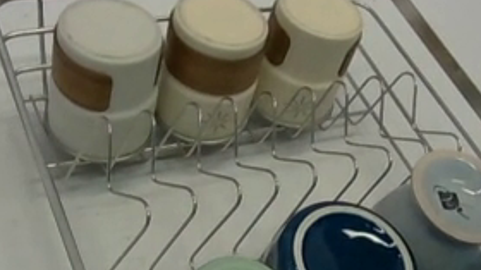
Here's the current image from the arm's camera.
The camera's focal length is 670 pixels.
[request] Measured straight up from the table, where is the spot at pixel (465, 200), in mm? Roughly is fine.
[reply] 116
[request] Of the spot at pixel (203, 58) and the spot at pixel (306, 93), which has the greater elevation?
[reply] spot at pixel (203, 58)
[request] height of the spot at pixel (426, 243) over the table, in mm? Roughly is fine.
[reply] 104
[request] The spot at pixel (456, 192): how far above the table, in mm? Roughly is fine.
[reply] 117
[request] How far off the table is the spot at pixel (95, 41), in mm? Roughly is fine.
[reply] 113
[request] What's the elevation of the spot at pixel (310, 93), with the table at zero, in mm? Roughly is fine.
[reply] 63
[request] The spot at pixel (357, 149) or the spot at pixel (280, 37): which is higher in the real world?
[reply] spot at pixel (280, 37)
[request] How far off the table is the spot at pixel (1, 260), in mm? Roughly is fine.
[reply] 0
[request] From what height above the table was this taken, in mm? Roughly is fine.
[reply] 393
